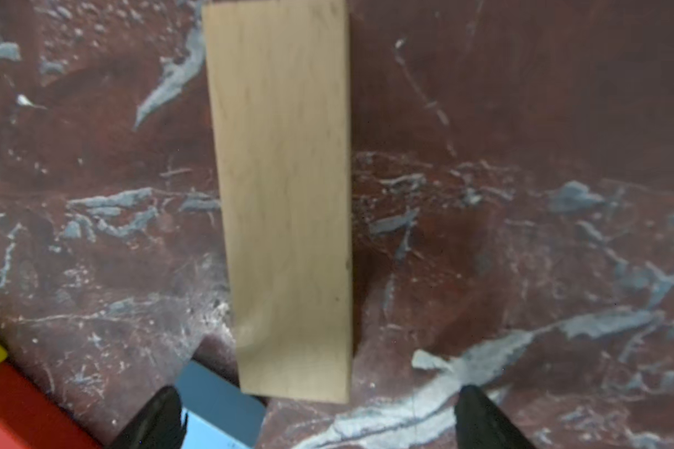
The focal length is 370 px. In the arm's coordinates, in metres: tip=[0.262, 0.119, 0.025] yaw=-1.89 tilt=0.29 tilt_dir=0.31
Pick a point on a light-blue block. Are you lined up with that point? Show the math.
Light-blue block: pixel (223, 412)
Spot straight below the gripper: (319, 399)
Error right in the image ≈ -0.029 m
Error up in the image ≈ -0.013 m
Image right, in the arm's axes = (cos(yaw), sin(yaw)) = (cos(-1.89), sin(-1.89)) = (-0.314, -0.949)
Image up, in the arm's axes = (-sin(yaw), cos(yaw)) = (0.949, -0.314)
Move = error right * image right + error up * image up = -0.029 * (-0.314, -0.949) + (-0.013) * (0.949, -0.314) = (-0.003, 0.032) m
Target = tip + move = (0.262, 0.119) + (-0.003, 0.032) = (0.259, 0.151) m
Length of the move = sqrt((-0.003)^2 + 0.032^2) = 0.032 m
Lined up (within 0.02 m)? 0.032 >= 0.02, so no
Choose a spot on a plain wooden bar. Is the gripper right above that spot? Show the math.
Plain wooden bar: pixel (278, 42)
Spot straight below the gripper: (319, 399)
Error right in the image ≈ -0.009 m
Error up in the image ≈ 0.081 m
Image right, in the arm's axes = (cos(yaw), sin(yaw)) = (cos(-1.89), sin(-1.89)) = (-0.314, -0.949)
Image up, in the arm's axes = (-sin(yaw), cos(yaw)) = (0.949, -0.314)
Move = error right * image right + error up * image up = -0.009 * (-0.314, -0.949) + 0.081 * (0.949, -0.314) = (0.080, -0.017) m
Target = tip + move = (0.262, 0.119) + (0.080, -0.017) = (0.342, 0.102) m
Length of the move = sqrt(0.080^2 + (-0.017)^2) = 0.082 m
Lined up (within 0.02 m)? 0.082 >= 0.02, so no
